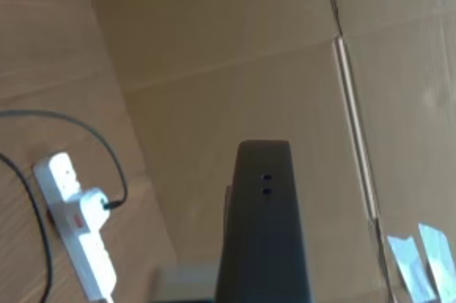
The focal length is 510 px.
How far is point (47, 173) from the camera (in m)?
0.642
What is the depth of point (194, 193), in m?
1.079
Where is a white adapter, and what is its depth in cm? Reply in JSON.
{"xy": [80, 214], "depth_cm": 64.5}
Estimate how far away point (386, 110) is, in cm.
100.3
